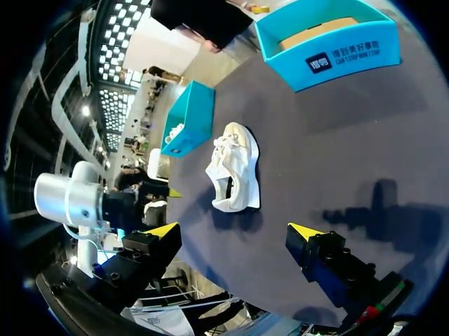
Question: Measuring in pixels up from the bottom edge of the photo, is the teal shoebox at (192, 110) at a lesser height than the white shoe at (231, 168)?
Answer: No

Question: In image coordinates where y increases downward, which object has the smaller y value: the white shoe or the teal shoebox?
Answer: The teal shoebox

